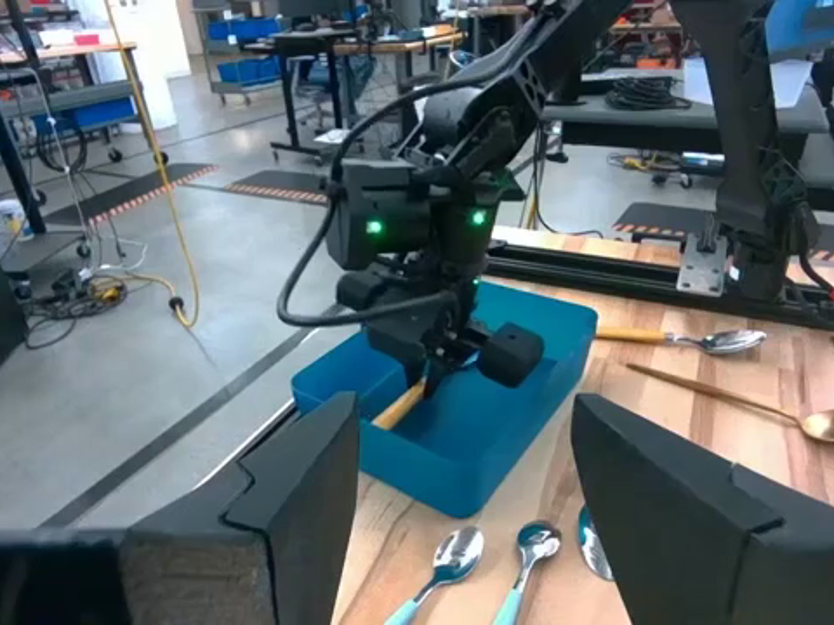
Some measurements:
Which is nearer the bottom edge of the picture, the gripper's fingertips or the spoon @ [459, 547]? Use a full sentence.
The spoon @ [459, 547] is nearer the bottom of the picture than the gripper's fingertips.
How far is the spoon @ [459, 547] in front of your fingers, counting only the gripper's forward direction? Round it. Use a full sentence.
The remaining forward travel before the fingers are even with the spoon @ [459, 547] is 21 cm.
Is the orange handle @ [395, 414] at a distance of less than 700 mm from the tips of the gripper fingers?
Yep
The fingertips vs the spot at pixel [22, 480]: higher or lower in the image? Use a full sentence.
In the image, the fingertips appear higher than the spot at pixel [22, 480].
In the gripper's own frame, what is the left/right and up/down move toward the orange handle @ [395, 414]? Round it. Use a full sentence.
The sideways and vertical offset from the gripper's axis to the orange handle @ [395, 414] is 3 cm to the left and 20 cm down.
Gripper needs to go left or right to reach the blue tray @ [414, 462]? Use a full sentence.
Relative to my fingers, the blue tray @ [414, 462] is on my left.
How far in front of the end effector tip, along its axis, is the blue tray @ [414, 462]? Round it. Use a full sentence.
Along the tool axis, the blue tray @ [414, 462] sits beyond the tool tip by 26 cm.
